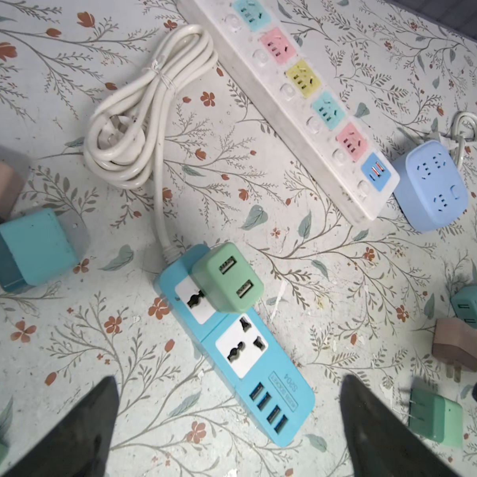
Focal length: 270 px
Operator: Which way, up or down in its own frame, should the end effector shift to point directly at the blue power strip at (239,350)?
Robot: down
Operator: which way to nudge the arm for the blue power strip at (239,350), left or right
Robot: right
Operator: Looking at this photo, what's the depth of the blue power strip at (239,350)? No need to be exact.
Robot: about 0.21m
